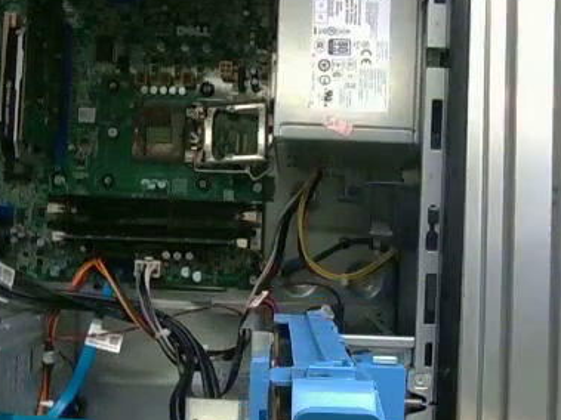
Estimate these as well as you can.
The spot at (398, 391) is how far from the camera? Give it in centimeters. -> approx. 29.9 centimeters
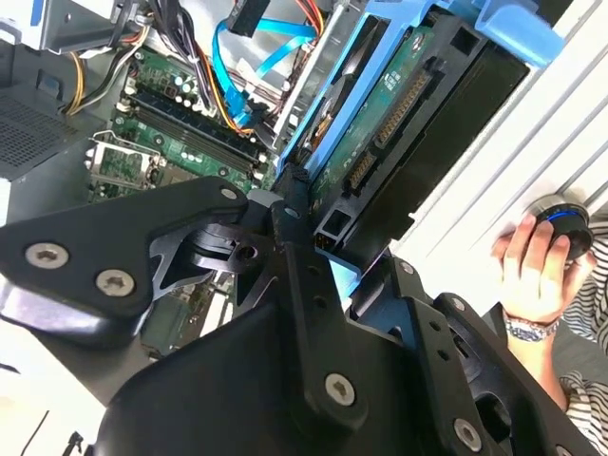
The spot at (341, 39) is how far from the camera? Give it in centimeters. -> approx. 22.9 centimeters
